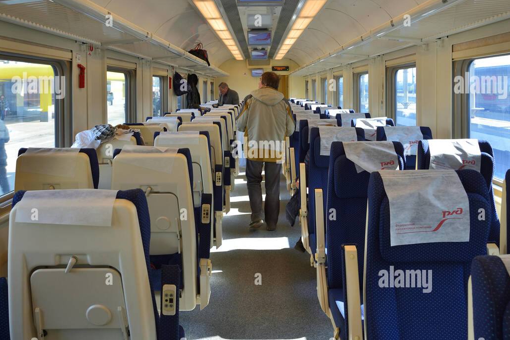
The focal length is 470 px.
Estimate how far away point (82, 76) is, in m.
6.48
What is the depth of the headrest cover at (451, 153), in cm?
323.0
